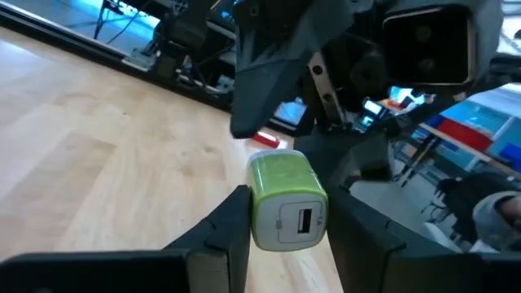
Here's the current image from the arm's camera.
- width across the small green charger plug seen at <286, 195>: 2.6cm
- approx. length of the small green charger plug seen at <286, 195>: 4.1cm
- depth at the small green charger plug seen at <286, 195>: 8.9cm
